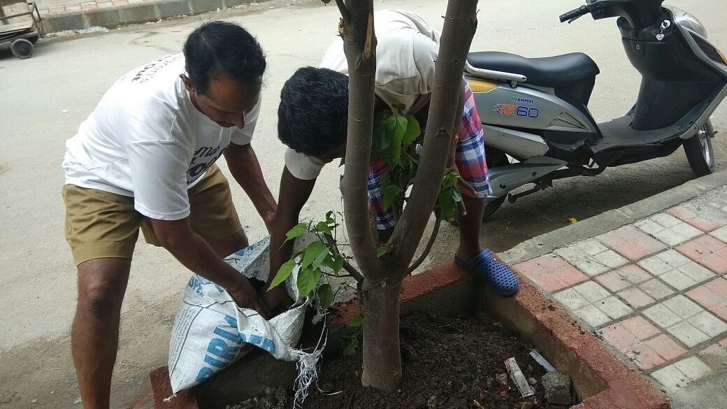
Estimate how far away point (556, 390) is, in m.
1.926
